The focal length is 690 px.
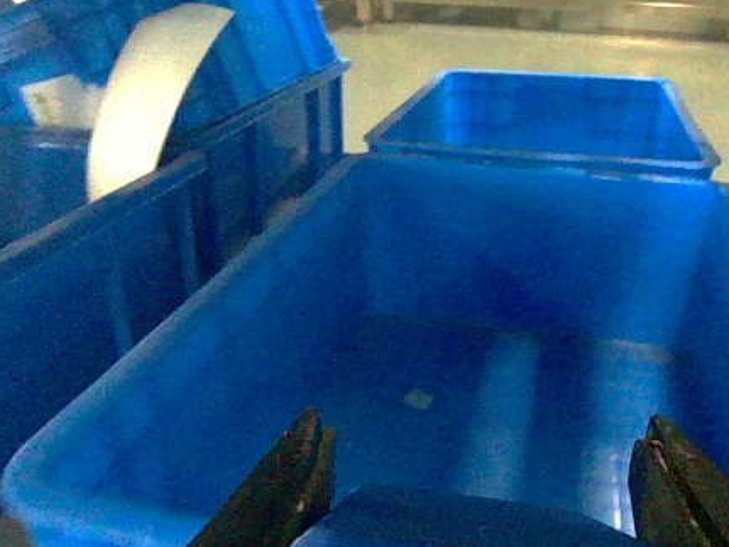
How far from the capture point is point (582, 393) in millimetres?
538

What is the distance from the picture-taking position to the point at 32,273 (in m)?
0.451

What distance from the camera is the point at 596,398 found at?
0.531 meters

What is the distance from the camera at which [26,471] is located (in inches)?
9.89

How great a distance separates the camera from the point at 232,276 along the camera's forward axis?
1.279 ft

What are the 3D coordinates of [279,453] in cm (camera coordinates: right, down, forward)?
(-1.1, 2.3, 8.9)

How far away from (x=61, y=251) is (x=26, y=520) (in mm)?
262

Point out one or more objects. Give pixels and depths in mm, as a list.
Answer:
- white curved sheet (146, 88): 583 mm

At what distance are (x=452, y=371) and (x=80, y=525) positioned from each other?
0.383 meters

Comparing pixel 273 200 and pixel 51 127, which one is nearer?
pixel 51 127

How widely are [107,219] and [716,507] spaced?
486 mm

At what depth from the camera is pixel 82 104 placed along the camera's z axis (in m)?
0.700

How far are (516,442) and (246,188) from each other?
41.5cm

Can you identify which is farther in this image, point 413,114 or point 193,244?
point 413,114

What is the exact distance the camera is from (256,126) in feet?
2.460

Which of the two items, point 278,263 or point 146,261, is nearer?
point 278,263

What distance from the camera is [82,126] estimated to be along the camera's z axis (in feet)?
2.293

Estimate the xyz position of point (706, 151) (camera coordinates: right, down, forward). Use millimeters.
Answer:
(305, -109, 584)
